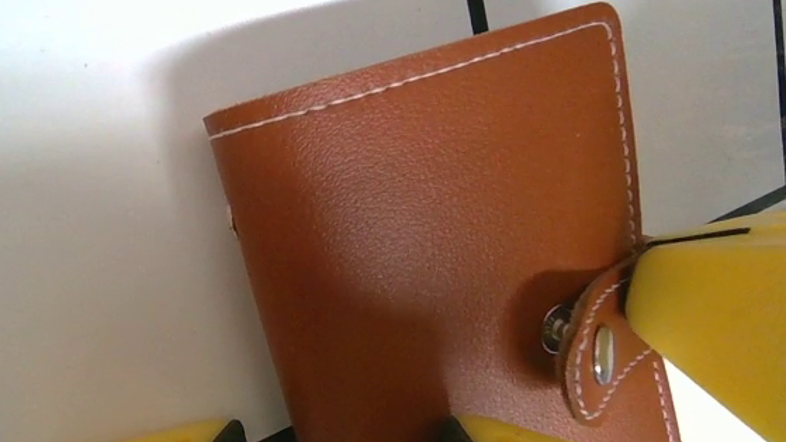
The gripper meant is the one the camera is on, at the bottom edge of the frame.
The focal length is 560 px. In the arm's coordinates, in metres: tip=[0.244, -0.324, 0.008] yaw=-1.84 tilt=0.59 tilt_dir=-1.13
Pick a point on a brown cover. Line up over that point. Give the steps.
Brown cover: pixel (428, 197)
Going straight down, the gripper lands at: (341, 438)
Error right in the image: about 0.008 m
Error up in the image: about 0.040 m
Image right, in the arm's axes = (cos(yaw), sin(yaw)) = (cos(-1.84), sin(-1.84)) = (-0.266, -0.964)
Image up, in the arm's axes = (-sin(yaw), cos(yaw)) = (0.964, -0.266)
Move = error right * image right + error up * image up = 0.008 * (-0.266, -0.964) + 0.040 * (0.964, -0.266) = (0.036, -0.018) m
New position = tip + move = (0.244, -0.324) + (0.036, -0.018) = (0.280, -0.342) m
Distance to move = sqrt(0.036^2 + (-0.018)^2) = 0.040 m
Lined up to begin with (within 0.02 m)? 0.040 >= 0.02, so no
